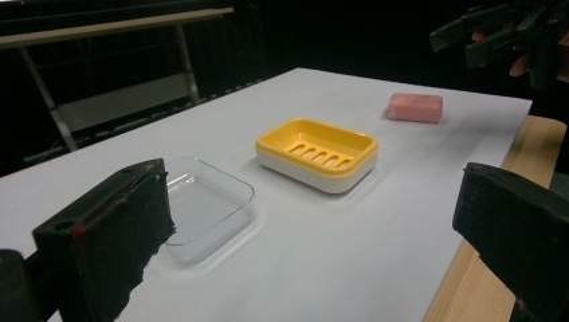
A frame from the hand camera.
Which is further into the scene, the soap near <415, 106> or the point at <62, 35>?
The point at <62, 35>
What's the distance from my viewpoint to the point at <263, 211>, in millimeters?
About 299 mm
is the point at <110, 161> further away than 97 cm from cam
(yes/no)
No
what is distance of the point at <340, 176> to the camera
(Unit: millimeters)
About 292 mm
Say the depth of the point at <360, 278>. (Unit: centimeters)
About 22.3 cm
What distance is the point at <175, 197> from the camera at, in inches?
About 12.9 in
